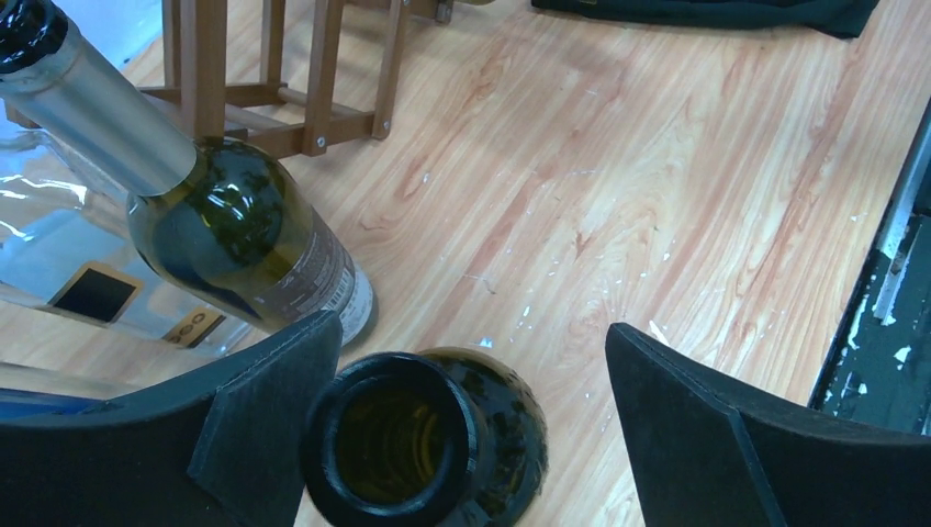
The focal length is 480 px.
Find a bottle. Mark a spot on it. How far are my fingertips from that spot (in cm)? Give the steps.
Where the fingertips would meet: pixel (471, 327), depth: about 14.9 cm
Bottle: pixel (234, 238), depth: about 20.2 cm
Ahead = object depth - fingertip depth = 20.2 - 14.9 = 5.3 cm
Right of the fingertips: about -10.2 cm
Down from the fingertips: about -3.1 cm
Distance = sqrt(ahead^2 + right^2 + down^2) = sqrt(5.3^2 + (-10.2)^2 + (-3.1)^2) = 11.9 cm
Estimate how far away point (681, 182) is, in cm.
41.6
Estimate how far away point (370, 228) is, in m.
0.414
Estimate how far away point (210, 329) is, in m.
0.343
